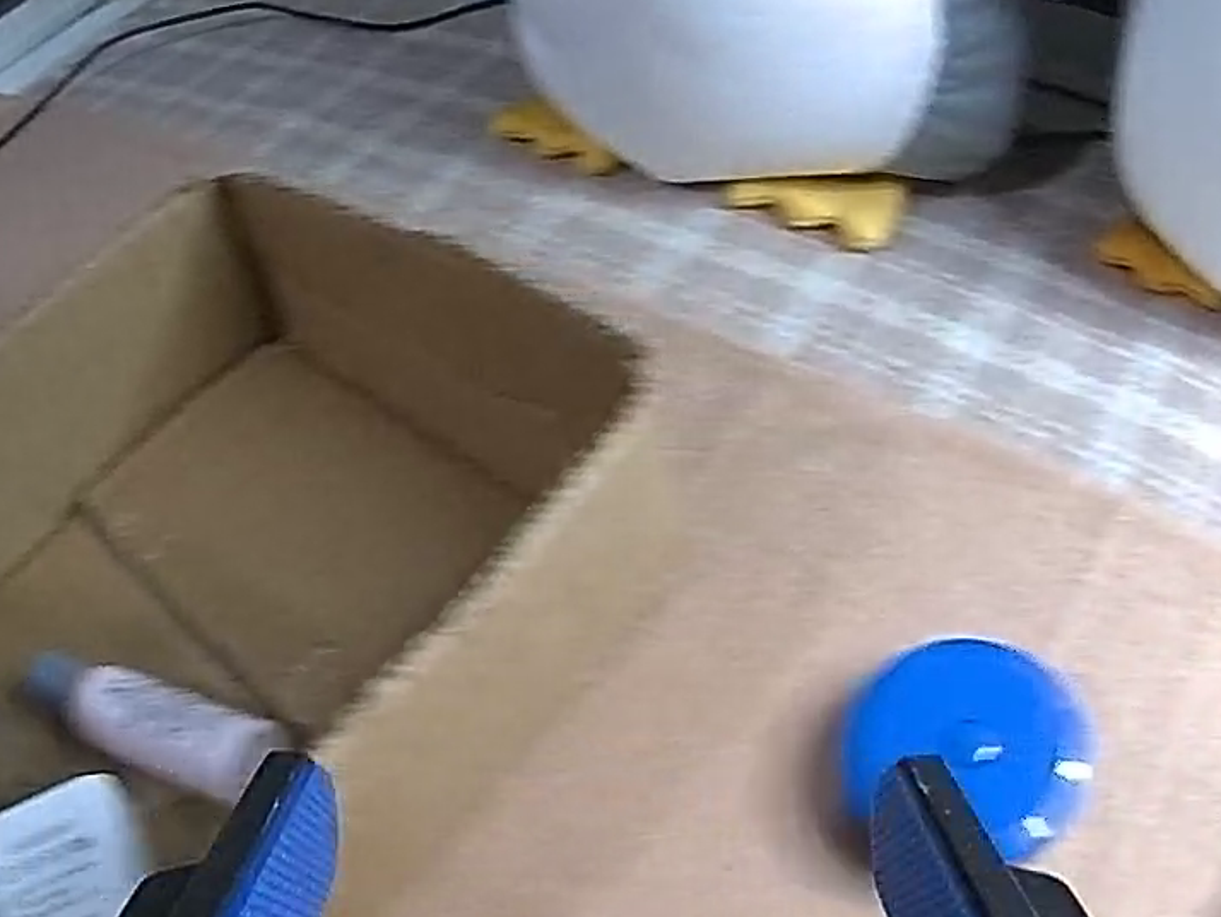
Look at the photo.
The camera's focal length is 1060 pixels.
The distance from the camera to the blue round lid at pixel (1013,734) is 19.3 cm.
